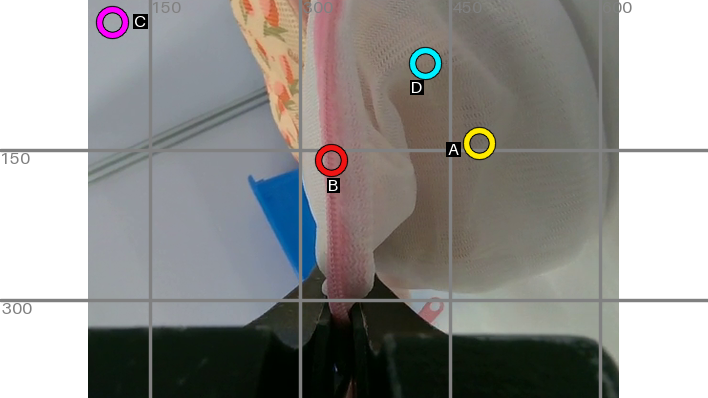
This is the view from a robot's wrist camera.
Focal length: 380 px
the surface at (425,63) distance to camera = 12.8 cm
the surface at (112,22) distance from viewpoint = 48.0 cm
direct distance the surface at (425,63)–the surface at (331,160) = 5.9 cm
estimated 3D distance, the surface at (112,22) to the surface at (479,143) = 53.7 cm
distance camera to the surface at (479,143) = 13.6 cm
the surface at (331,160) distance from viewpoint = 9.2 cm
